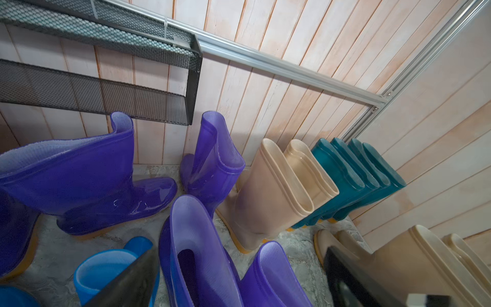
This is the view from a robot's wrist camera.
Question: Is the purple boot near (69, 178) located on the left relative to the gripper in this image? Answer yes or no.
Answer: Yes.

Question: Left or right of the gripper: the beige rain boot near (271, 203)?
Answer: Confirmed: right.

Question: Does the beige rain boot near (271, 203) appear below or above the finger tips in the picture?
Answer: In the picture, the beige rain boot near (271, 203) is above the finger tips.

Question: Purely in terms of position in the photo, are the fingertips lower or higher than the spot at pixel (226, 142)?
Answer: In the photo, the fingertips appear lower than the spot at pixel (226, 142).

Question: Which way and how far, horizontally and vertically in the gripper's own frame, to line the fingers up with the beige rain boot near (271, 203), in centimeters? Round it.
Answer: It's 6 centimeters right and 14 centimeters down.

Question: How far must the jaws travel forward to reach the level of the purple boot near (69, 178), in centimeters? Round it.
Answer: Close to 13 centimeters.

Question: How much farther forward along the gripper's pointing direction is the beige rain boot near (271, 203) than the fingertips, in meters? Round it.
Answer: Close to 0.20 meters.

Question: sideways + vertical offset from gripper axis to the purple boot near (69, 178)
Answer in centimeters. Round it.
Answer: The gripper should go 23 centimeters left and 4 centimeters down.

